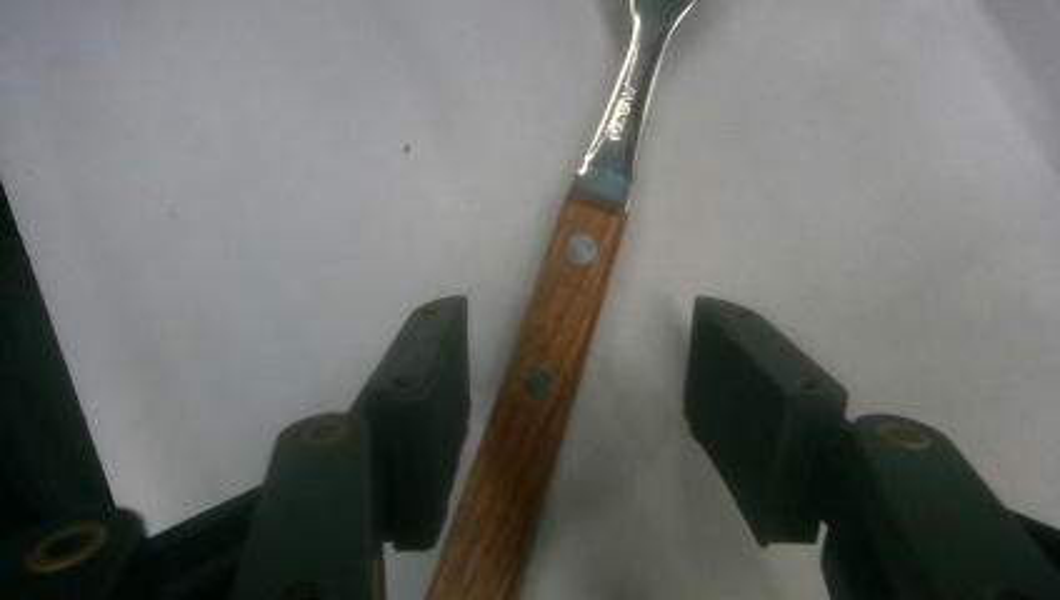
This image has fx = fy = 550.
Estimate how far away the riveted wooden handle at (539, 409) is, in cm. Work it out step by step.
Real size: about 1.3 cm
Opposite edges: (499, 395), (565, 418)
Size in the image = sqrt((565 - 499)^2 + (418 - 395)^2) = 70 px
Distance = focal length * real size / size in the image = 550 * 1.3 / 70 = 10.2 cm
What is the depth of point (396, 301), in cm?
11.9
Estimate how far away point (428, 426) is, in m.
0.068
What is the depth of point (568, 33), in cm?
12.3
